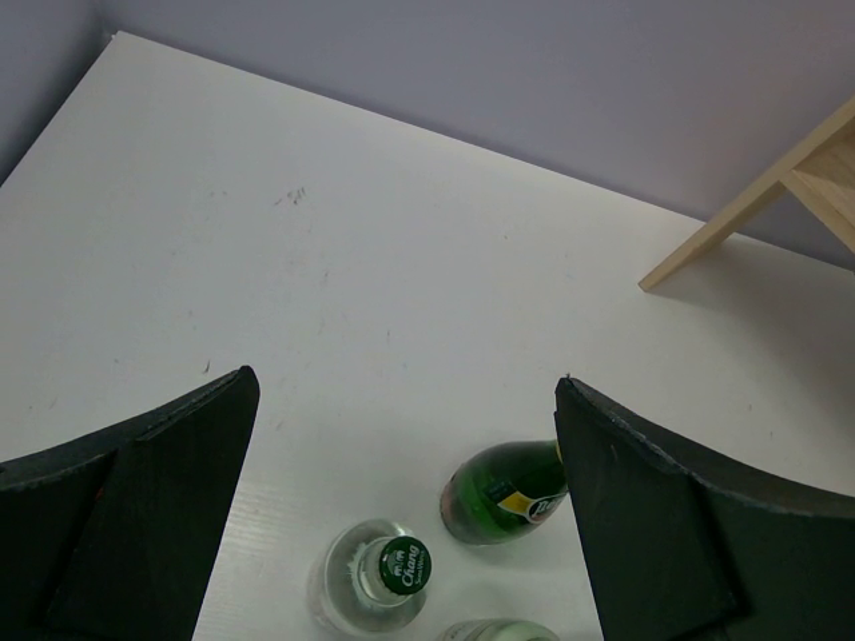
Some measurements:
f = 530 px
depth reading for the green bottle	350 mm.
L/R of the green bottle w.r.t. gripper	Right.
